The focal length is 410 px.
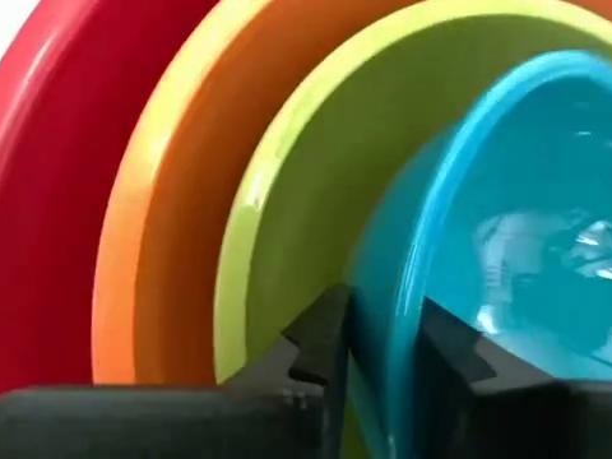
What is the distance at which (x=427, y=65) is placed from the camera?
121 millimetres

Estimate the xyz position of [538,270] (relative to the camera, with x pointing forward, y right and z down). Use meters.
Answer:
(0.131, 0.076, 0.014)

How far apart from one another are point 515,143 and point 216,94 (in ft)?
0.28

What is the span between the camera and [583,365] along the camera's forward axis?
126mm

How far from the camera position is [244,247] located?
0.322 feet

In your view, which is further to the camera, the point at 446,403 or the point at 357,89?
the point at 357,89

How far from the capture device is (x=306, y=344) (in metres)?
0.07

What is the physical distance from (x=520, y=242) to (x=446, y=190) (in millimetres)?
71

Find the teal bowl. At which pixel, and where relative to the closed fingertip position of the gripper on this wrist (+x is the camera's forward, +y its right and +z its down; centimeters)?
(553, 256), offset (2.2, 6.6, -1.0)

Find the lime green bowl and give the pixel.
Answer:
(300, 191)

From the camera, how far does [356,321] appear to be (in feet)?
0.29

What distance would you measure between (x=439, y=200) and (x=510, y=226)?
0.07 m

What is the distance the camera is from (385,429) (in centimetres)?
7.6

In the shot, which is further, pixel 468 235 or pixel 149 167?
pixel 468 235

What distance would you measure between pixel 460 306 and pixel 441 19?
3.35 inches

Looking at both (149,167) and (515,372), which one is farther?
(149,167)

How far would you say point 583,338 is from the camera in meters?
0.13

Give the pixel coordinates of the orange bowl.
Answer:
[172,230]

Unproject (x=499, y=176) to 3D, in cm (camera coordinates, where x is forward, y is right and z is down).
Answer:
(12.3, 5.9, -1.6)

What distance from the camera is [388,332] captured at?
7.5 cm
